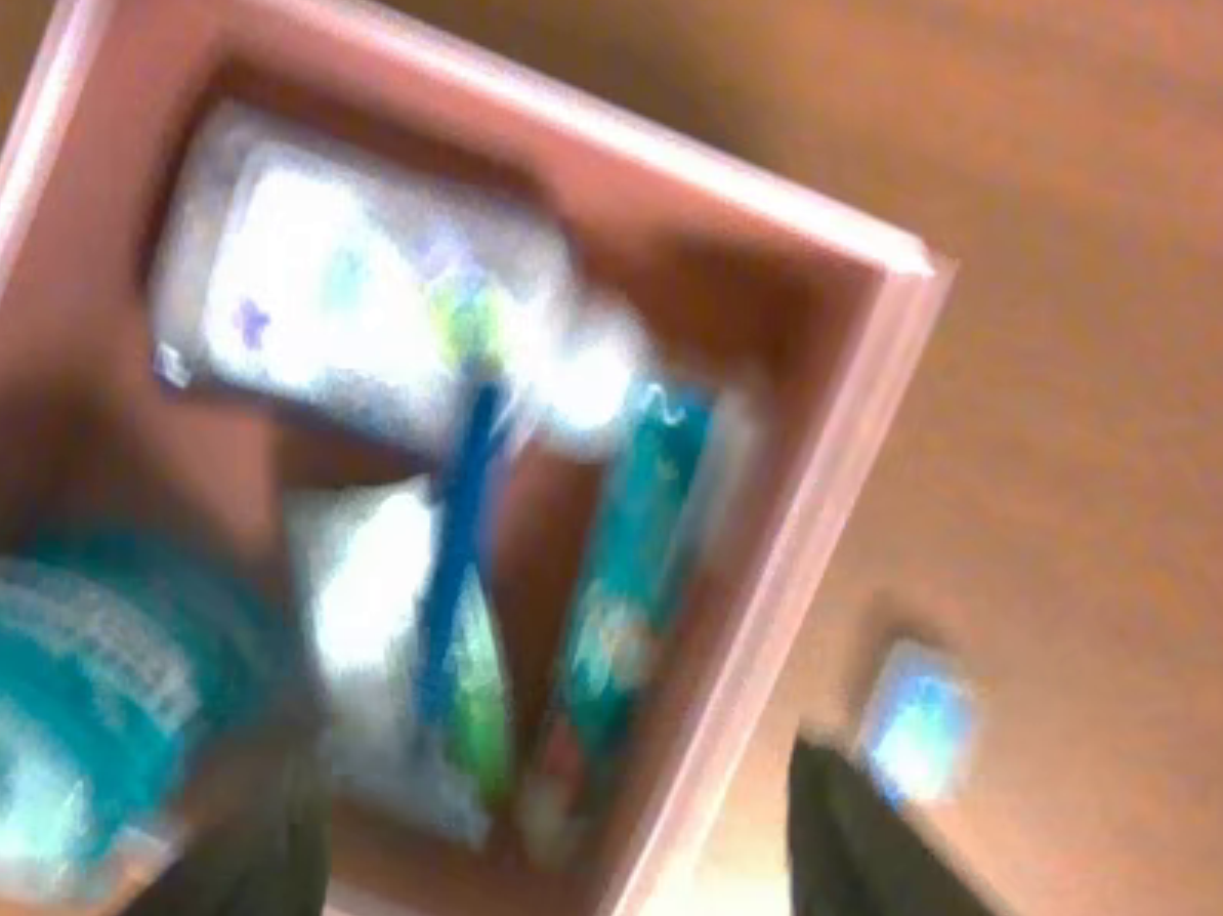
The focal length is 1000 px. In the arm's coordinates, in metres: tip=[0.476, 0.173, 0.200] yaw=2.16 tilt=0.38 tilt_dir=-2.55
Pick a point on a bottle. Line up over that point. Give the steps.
Bottle: at (361, 278)
Spot straight below the gripper: (525, 521)
Error right in the picture: about -0.041 m
Error up in the picture: about 0.068 m
Picture right, in the arm's axes = (cos(yaw), sin(yaw)) = (cos(2.16), sin(2.16)) = (-0.556, 0.831)
Picture up, in the arm's axes = (-sin(yaw), cos(yaw)) = (-0.831, -0.556)
Move = error right * picture right + error up * picture up = -0.041 * (-0.556, 0.831) + 0.068 * (-0.831, -0.556) = (-0.034, -0.072) m
New position = tip + move = (0.476, 0.173) + (-0.034, -0.072) = (0.442, 0.101) m
Distance to move = sqrt((-0.034)^2 + (-0.072)^2) = 0.080 m
Lined up already (within 0.02 m)? 0.080 >= 0.02, so no
